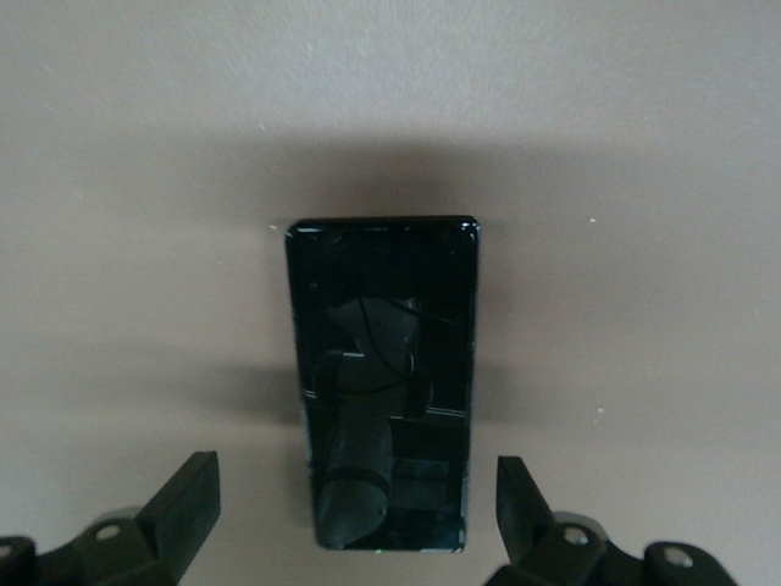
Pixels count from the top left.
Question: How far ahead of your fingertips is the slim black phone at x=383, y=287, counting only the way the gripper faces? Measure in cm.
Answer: 1.8 centimetres

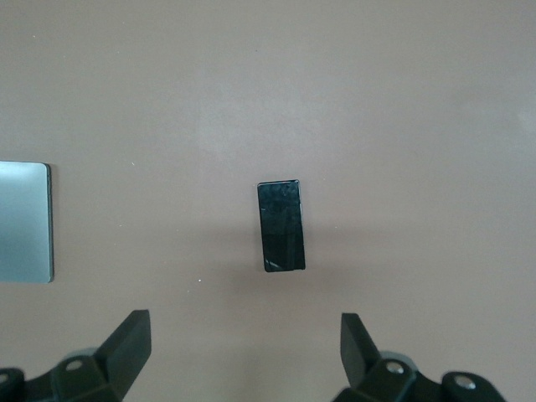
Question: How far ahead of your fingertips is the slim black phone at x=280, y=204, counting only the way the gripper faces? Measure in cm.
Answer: 39.3 centimetres

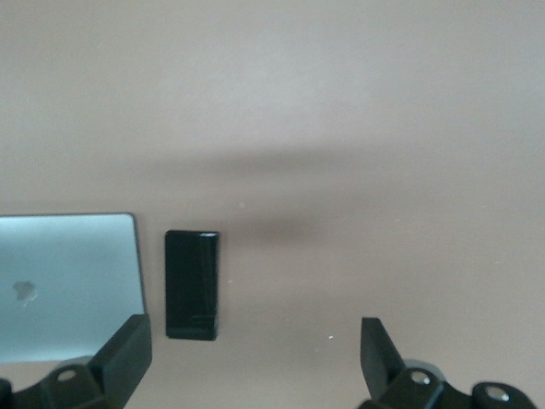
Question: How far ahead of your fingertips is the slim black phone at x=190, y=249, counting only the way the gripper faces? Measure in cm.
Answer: 31.5 centimetres

